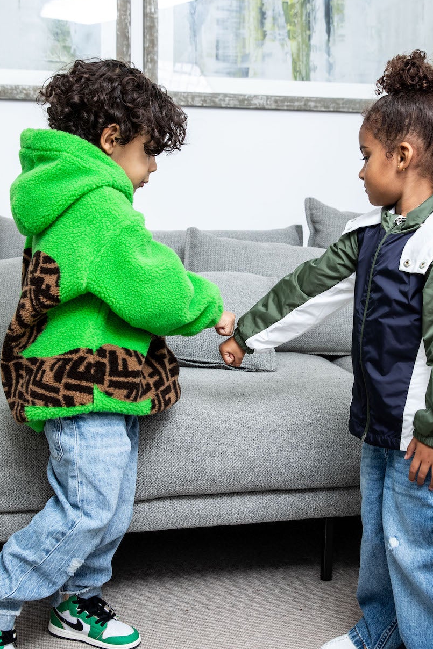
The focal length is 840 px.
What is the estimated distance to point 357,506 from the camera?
1.87m

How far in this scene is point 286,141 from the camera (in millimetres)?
2864

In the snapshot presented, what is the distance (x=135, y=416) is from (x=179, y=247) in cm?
90

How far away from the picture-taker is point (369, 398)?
143 centimetres

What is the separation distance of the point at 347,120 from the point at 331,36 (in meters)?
0.28

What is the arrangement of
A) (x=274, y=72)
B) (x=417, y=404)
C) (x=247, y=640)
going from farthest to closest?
(x=274, y=72), (x=247, y=640), (x=417, y=404)

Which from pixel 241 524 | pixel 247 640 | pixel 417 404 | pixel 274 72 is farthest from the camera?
pixel 274 72

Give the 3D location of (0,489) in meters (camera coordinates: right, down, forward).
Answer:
(-0.43, 0.33, 1.71)

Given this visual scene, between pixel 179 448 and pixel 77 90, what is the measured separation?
74 centimetres

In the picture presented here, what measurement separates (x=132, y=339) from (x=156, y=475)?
1.16ft

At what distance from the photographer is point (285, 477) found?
1.82m

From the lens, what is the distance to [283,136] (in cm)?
286

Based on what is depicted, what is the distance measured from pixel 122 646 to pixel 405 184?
103 cm

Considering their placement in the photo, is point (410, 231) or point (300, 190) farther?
point (300, 190)

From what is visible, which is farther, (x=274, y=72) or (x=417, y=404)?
(x=274, y=72)

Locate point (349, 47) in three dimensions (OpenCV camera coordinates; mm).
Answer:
(448, -937, 2817)

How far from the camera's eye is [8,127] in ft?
8.86

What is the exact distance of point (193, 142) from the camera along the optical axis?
2.79 meters

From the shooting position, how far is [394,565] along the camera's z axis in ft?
4.68

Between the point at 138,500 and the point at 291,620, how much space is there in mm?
408

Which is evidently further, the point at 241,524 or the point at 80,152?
the point at 241,524

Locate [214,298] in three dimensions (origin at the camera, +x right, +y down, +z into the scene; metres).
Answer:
(0.00, -0.05, 1.59)

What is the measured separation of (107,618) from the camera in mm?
1674
